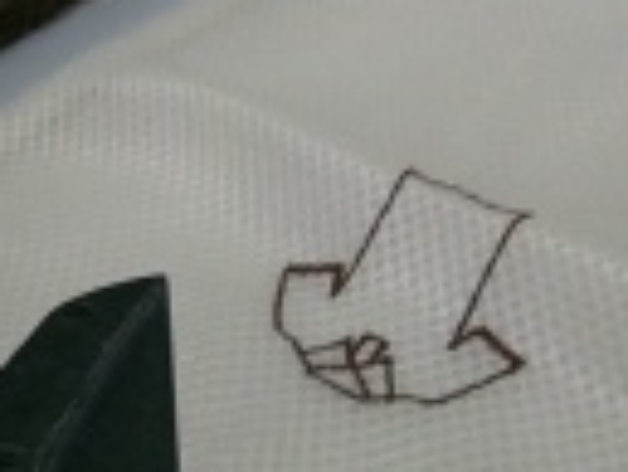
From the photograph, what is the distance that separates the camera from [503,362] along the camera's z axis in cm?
22.0

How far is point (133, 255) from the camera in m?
0.258

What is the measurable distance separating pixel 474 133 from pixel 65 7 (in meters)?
0.153

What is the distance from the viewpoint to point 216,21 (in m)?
0.335

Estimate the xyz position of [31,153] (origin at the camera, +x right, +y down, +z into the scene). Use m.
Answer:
(-0.076, -0.022, 0.293)

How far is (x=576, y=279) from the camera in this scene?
225 mm

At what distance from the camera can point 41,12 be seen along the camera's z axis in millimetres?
348

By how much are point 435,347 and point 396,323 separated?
0.011m

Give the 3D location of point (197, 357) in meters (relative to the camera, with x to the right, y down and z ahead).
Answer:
(-0.025, 0.027, 0.230)

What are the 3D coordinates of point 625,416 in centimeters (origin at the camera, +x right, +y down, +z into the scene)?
(6.2, 3.6, 20.7)

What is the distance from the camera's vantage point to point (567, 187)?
0.261 m

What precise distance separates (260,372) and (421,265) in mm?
45

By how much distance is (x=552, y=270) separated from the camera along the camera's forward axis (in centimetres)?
22.8

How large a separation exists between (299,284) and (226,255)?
0.070 feet

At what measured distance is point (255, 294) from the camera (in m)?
0.244

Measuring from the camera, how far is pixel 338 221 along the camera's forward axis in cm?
25.3
